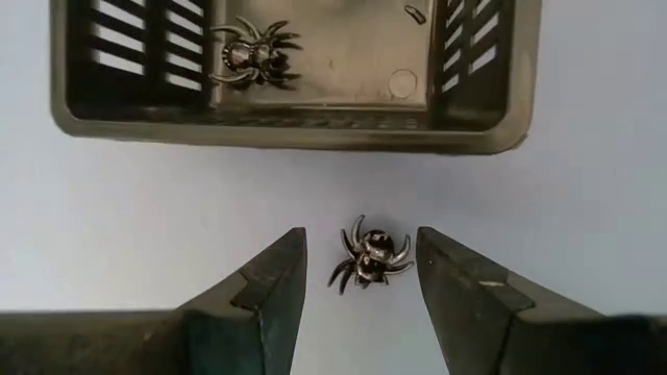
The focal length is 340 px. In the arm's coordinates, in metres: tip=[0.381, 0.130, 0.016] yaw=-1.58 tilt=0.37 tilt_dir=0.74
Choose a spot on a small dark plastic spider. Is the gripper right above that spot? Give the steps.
Small dark plastic spider: at (367, 256)
Where the gripper would land: (372, 233)
Gap right in the image ~ -0.001 m
Gap up in the image ~ -0.008 m
Image right, in the arm's axes = (cos(yaw), sin(yaw)) = (cos(-1.58), sin(-1.58)) = (-0.009, -1.000)
Image up, in the arm's axes = (-sin(yaw), cos(yaw)) = (1.000, -0.009)
Move = gap right * image right + gap up * image up = -0.001 * (-0.009, -1.000) + (-0.008) * (1.000, -0.009) = (-0.008, 0.001) m
Target = tip + move = (0.381, 0.130) + (-0.008, 0.001) = (0.373, 0.131) m
Length of the move = sqrt((-0.008)**2 + 0.001**2) = 0.008 m
Lined up (within 0.02 m)? 0.008 < 0.02, so yes
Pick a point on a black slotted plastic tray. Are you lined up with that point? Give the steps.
Black slotted plastic tray: at (292, 131)
Where the gripper would land: (372, 233)
Gap right in the image ~ -0.010 m
Gap up in the image ~ 0.034 m
Image right, in the arm's axes = (cos(yaw), sin(yaw)) = (cos(-1.58), sin(-1.58)) = (-0.009, -1.000)
Image up, in the arm's axes = (-sin(yaw), cos(yaw)) = (1.000, -0.009)
Move = gap right * image right + gap up * image up = -0.010 * (-0.009, -1.000) + 0.034 * (1.000, -0.009) = (0.034, 0.010) m
Target = tip + move = (0.381, 0.130) + (0.034, 0.010) = (0.415, 0.140) m
Length of the move = sqrt(0.034**2 + 0.010**2) = 0.035 m
Lined up (within 0.02 m)? 0.035 >= 0.02, so no
